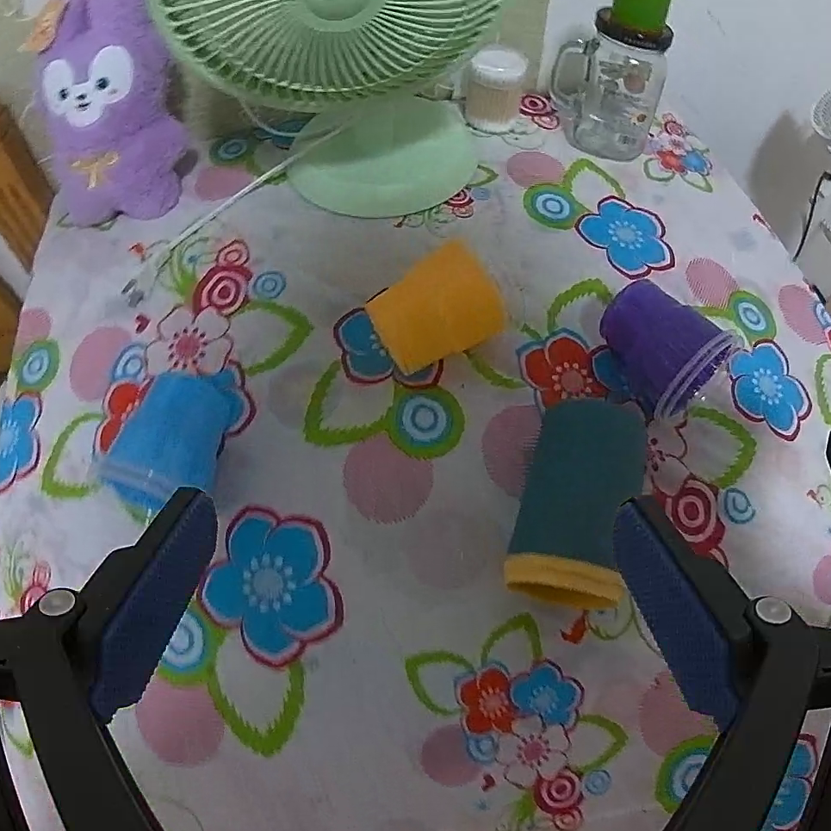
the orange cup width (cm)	7
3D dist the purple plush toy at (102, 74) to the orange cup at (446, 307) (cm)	34
